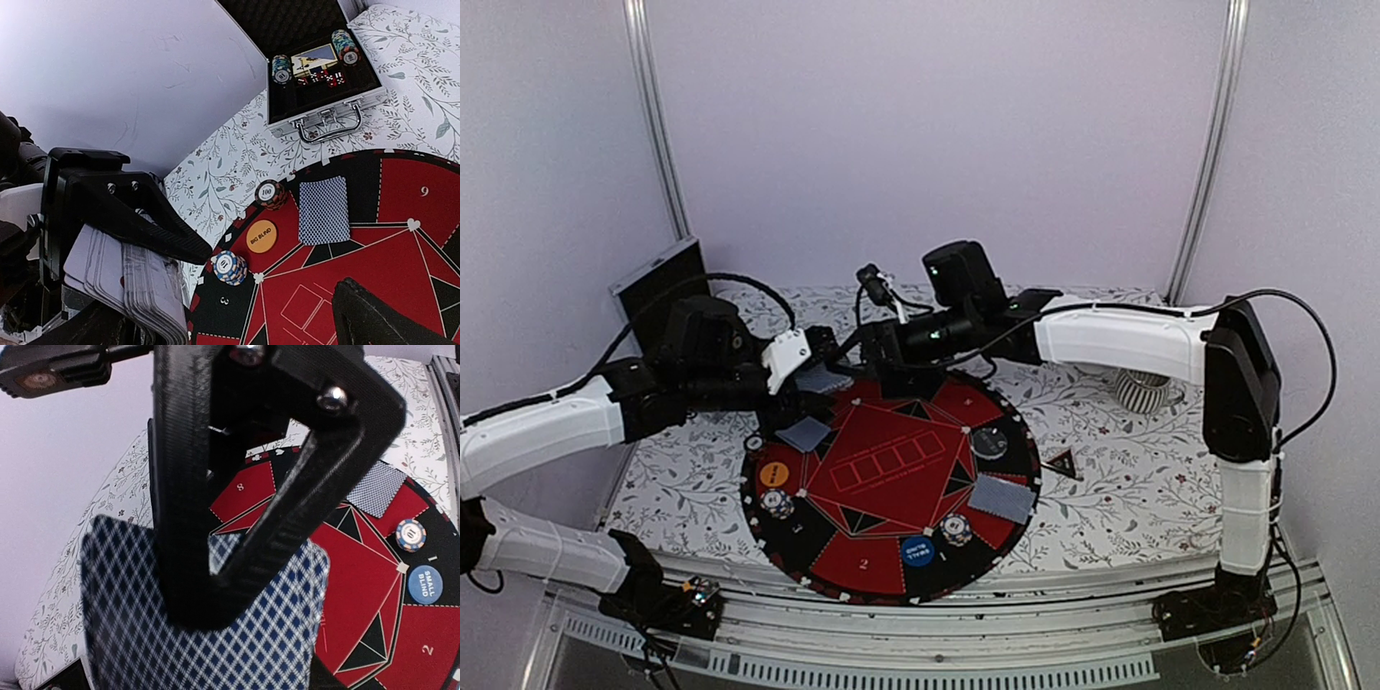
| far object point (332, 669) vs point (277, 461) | point (277, 461) |
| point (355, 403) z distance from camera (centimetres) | 4.4 |
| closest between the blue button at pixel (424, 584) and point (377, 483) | blue button at pixel (424, 584) |
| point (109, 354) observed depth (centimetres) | 7.7 |
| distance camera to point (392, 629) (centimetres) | 20.9 |
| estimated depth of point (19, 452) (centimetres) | 36.4 |
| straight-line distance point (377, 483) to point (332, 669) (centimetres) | 25.0 |
